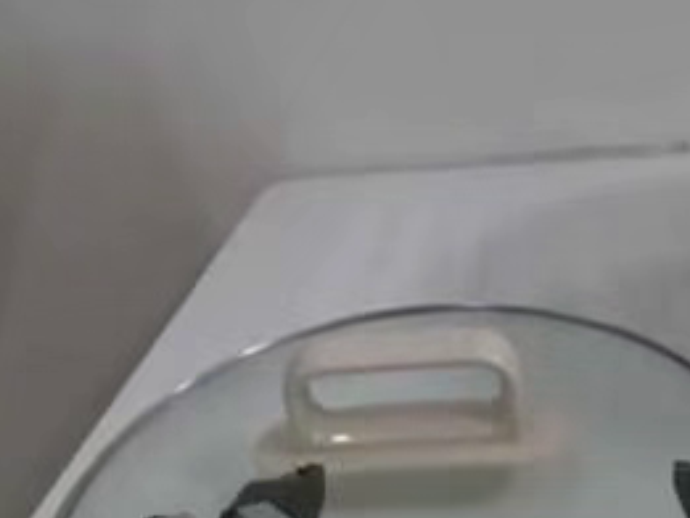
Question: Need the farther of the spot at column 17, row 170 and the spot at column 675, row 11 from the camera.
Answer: The spot at column 17, row 170

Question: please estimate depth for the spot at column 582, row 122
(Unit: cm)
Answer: 64.4 centimetres

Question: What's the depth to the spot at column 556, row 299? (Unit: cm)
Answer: 46.5 centimetres

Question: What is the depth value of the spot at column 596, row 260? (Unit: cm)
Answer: 49.8 centimetres

